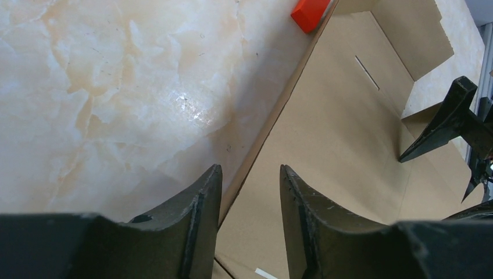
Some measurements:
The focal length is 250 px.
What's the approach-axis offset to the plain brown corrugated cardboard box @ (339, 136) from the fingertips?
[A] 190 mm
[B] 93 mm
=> B
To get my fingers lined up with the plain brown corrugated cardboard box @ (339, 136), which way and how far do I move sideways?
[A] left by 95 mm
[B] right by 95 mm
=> B
